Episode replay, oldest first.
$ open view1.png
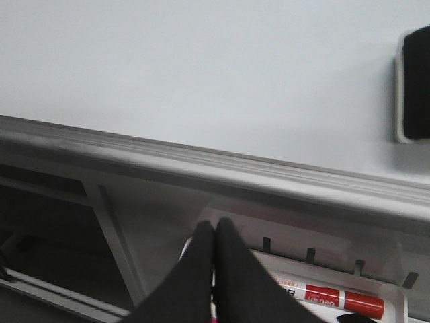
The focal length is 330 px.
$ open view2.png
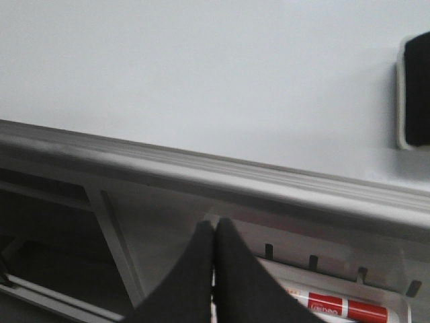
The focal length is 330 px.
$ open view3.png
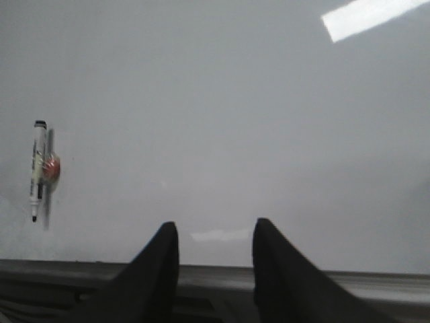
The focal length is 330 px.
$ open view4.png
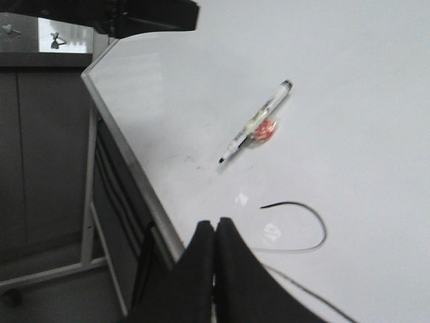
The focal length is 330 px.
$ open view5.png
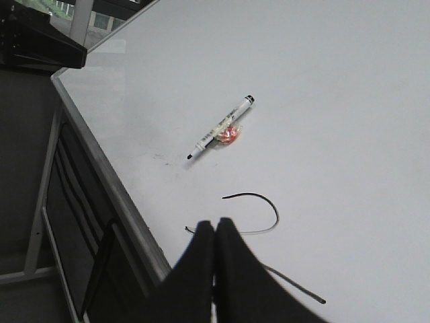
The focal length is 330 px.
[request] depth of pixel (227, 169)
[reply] 0.458 m.
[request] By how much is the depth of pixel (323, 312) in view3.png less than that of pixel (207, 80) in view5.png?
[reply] 0.516 m.
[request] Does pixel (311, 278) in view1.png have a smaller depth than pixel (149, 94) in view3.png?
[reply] Yes.
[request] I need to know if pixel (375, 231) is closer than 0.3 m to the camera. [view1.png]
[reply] Yes.
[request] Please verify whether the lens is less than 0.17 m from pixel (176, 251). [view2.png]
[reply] No.
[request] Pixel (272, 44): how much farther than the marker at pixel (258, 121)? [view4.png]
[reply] 0.068 m.
